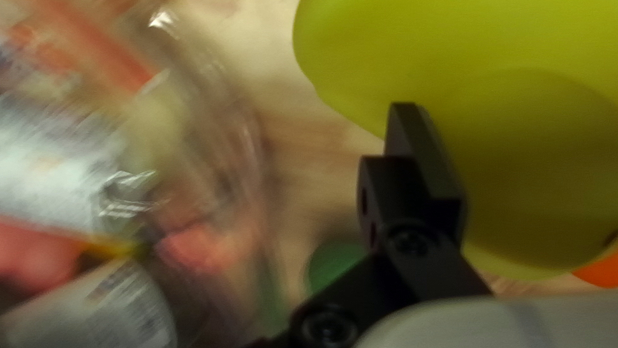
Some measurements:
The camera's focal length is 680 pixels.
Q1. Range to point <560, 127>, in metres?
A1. Estimated at 0.148 m.

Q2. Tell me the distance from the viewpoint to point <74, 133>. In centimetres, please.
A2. Close to 34.2 cm.

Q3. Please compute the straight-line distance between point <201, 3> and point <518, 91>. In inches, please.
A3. The distance is about 11.1 in.

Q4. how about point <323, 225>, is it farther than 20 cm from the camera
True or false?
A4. true

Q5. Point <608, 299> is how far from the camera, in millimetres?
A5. The camera is 82 mm from point <608, 299>.

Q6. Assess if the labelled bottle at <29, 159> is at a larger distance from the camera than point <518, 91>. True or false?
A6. true

